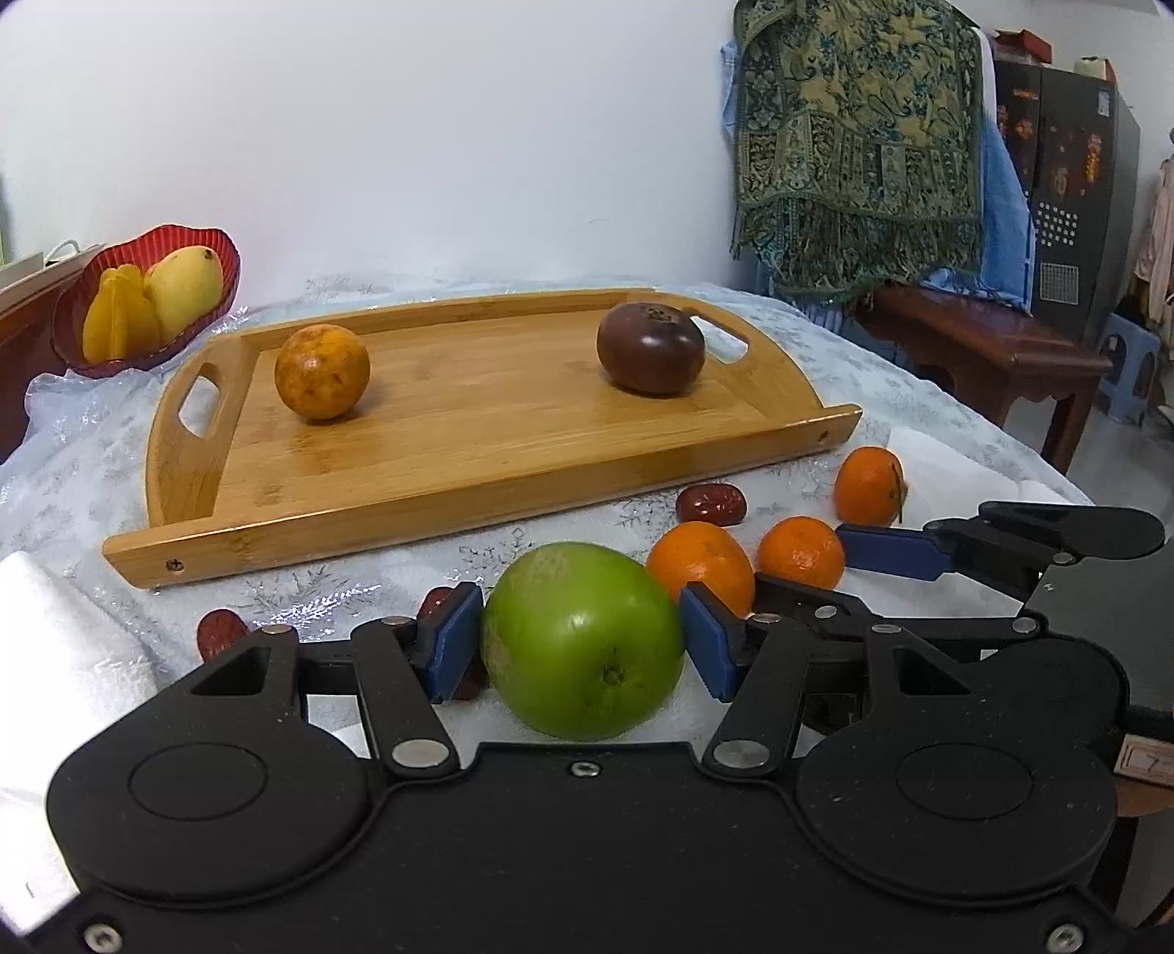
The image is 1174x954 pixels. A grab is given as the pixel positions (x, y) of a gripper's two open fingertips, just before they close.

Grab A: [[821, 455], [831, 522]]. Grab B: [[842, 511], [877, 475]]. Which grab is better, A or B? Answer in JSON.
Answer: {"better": "B", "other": "slips"}

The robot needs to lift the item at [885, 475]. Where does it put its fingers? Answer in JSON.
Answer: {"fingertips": [[834, 466], [908, 529]]}

